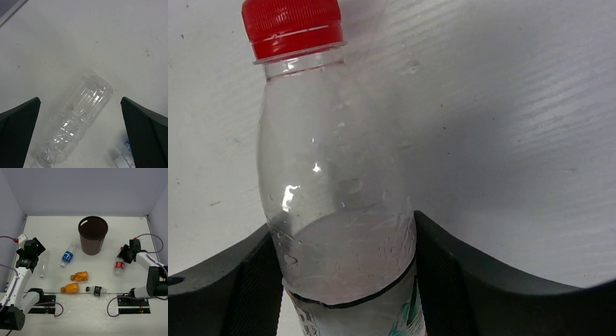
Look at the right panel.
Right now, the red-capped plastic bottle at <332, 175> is 54 millimeters from the gripper tips.
